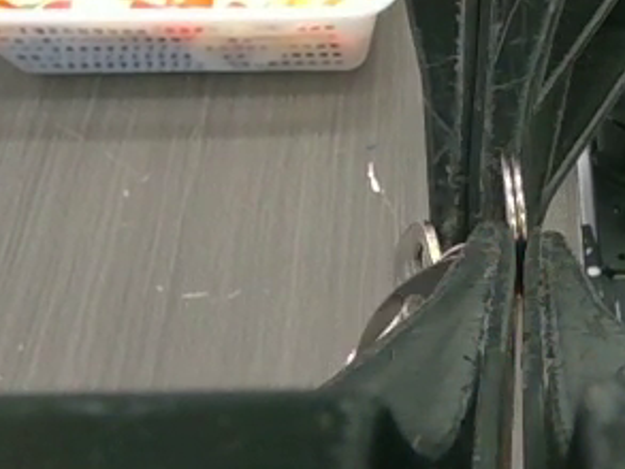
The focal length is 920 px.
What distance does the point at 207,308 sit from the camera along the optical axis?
25.91 inches

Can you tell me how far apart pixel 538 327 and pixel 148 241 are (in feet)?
2.006

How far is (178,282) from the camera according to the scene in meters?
0.673

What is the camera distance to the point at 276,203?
695 millimetres

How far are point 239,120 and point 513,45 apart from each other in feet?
1.966

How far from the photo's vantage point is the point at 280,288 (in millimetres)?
657

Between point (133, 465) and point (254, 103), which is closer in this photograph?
point (133, 465)

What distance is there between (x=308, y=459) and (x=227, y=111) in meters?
0.723

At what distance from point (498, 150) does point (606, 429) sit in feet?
0.399

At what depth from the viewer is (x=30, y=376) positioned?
0.653 m

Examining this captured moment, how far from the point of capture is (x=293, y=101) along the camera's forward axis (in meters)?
0.744

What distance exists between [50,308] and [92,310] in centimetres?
2.8

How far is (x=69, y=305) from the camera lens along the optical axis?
67.6 centimetres

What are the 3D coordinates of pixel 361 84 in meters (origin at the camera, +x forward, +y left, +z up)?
(0.743, -0.040, 0.121)

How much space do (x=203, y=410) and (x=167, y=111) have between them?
73.5 centimetres

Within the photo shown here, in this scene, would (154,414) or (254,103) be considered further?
(254,103)

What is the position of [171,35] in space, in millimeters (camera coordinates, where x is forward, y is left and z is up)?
(710, 101, 149)

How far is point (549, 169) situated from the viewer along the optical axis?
171 mm

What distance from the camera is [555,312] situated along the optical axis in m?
0.102

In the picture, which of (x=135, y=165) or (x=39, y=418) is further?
(x=135, y=165)

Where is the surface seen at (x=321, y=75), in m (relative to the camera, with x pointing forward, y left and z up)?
(0.754, -0.008, 0.129)
